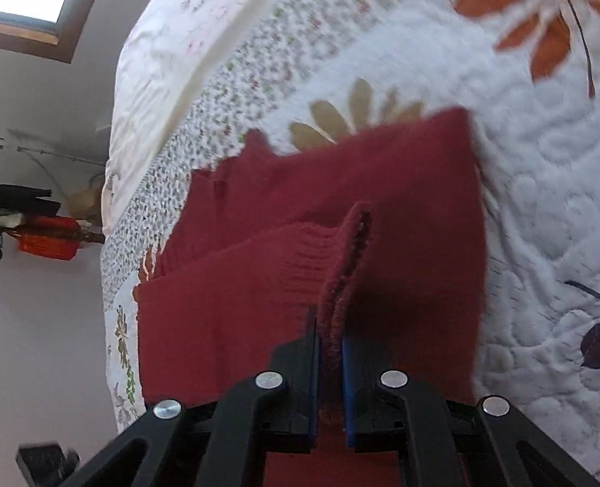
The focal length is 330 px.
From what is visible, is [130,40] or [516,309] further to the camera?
[130,40]

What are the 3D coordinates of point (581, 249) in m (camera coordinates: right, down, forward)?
(0.115, 0.004, 0.100)

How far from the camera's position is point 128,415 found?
55.6 cm

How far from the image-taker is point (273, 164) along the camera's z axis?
266mm

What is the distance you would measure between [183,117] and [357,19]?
0.342 m

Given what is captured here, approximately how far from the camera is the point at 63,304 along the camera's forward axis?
1.784 metres

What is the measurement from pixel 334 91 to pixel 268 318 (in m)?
0.181

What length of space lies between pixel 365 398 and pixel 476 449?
3.2cm

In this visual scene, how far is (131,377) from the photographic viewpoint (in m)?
0.526

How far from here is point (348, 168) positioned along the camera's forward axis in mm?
201

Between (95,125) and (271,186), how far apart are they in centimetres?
247.4

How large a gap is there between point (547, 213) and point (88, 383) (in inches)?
96.38

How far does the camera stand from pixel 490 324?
0.133 metres

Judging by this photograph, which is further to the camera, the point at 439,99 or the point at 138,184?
the point at 138,184

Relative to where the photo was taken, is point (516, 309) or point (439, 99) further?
point (439, 99)

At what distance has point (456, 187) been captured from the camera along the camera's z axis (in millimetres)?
146

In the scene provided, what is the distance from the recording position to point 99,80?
66.44 inches

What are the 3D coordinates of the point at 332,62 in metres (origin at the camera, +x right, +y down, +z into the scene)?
(0.024, -0.151, 0.245)

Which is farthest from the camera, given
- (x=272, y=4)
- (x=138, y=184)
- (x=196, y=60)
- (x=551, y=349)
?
(x=138, y=184)

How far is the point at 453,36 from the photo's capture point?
6.09 inches

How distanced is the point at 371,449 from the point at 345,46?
0.269 m

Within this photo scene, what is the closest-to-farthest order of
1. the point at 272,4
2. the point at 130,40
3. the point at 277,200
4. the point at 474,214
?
the point at 474,214
the point at 277,200
the point at 272,4
the point at 130,40

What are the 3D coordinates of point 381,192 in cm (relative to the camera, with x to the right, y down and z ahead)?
(4.3, -2.7, 17.1)
